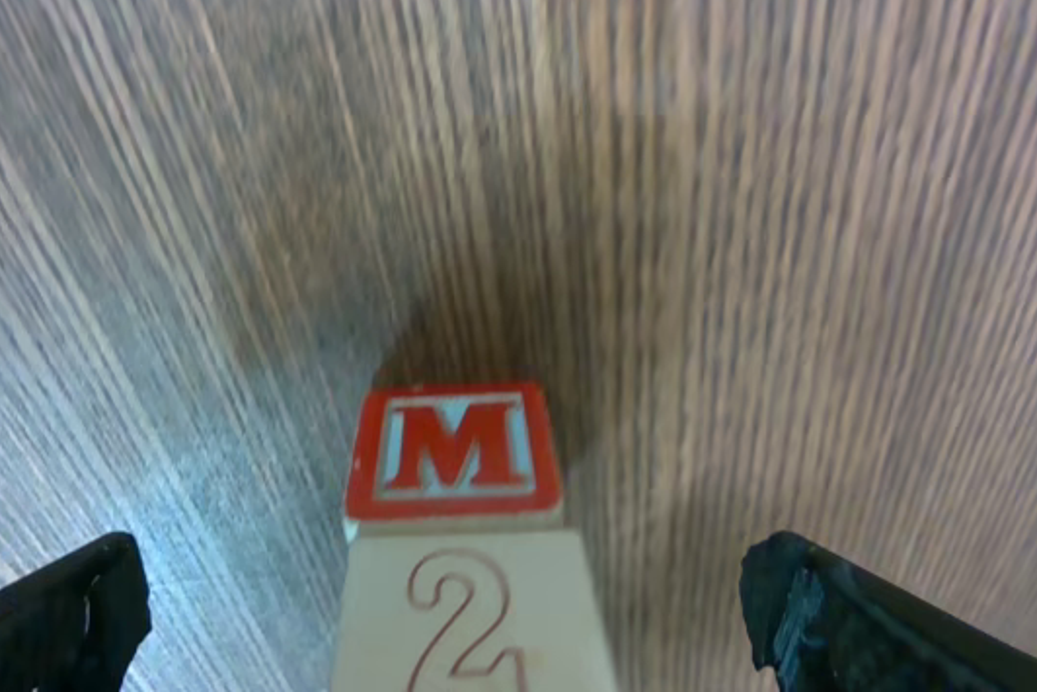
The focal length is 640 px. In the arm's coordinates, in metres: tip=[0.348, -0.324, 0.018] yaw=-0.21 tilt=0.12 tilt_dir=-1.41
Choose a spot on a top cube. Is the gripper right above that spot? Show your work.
Top cube: pixel (457, 464)
Going straight down, the gripper lands at: (446, 448)
Error right in the image ≈ 0.001 m
Error up in the image ≈ 0.016 m (measured in the arm's xy plane; from this camera angle, the point appears below the landing spot)
Image right, in the arm's axes = (cos(yaw), sin(yaw)) = (cos(-0.21), sin(-0.21)) = (0.978, -0.208)
Image up, in the arm's axes = (-sin(yaw), cos(yaw)) = (0.208, 0.978)
Move = error right × image right + error up × image up = 0.001 × (0.978, -0.208) + 0.016 × (0.208, 0.978) = (0.004, 0.015) m
Target = tip + move = (0.348, -0.324) + (0.004, 0.015) = (0.352, -0.309) m
Distance to move = √(0.004² + 0.015²) = 0.016 m
Lined up (within 0.02 m)? 0.016 < 0.02, so yes
